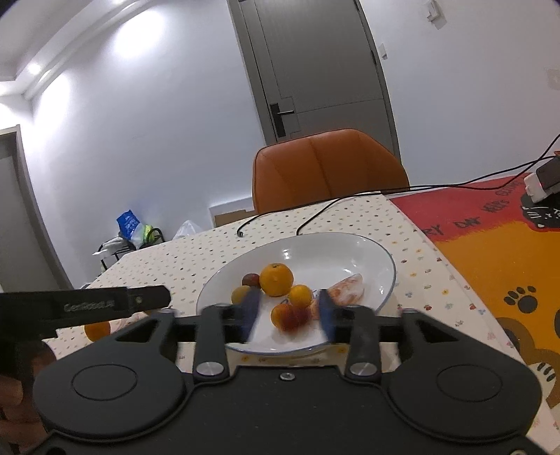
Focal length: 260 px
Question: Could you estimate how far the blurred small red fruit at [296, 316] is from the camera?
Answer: 0.8 feet

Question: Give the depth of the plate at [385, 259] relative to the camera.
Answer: 0.8 feet

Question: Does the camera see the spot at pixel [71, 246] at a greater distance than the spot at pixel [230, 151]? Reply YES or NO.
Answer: YES

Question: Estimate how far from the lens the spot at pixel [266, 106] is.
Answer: 5.3 feet

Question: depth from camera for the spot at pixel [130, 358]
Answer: 0.2 feet

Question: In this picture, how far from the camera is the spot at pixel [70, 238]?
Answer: 6.7 feet

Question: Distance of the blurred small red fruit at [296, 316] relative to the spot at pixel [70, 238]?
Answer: 9.6 feet

